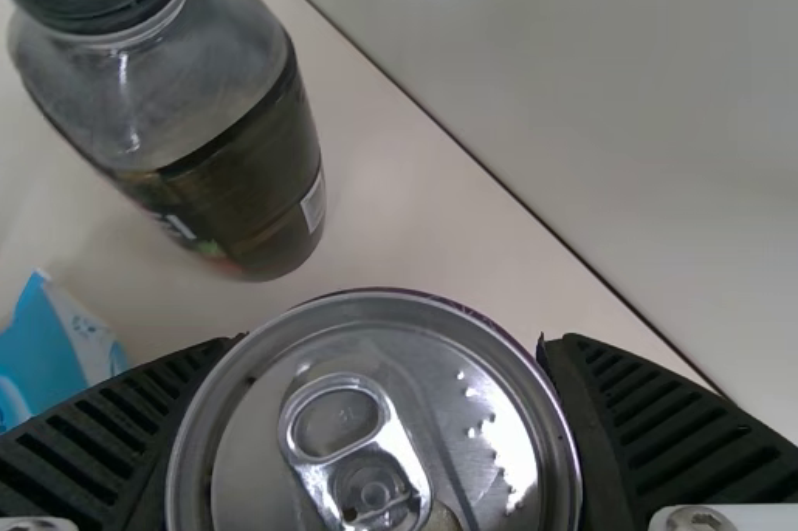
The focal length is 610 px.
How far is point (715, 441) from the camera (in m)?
0.083
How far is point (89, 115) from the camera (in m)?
0.149
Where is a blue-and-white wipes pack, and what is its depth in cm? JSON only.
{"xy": [56, 352], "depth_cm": 21.3}
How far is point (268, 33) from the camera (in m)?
0.160
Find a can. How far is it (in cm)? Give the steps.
Pixel: (375, 477)
Edge pixels: (168, 487), (580, 487)
Size in pixels = 580 - 168 = 412 px
True size ~ 5.5 cm
Depth = focal length * true size / size in pixels = 610 * 5.5 / 412 = 8.1 cm
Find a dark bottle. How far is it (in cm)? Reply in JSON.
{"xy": [146, 50], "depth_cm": 14.1}
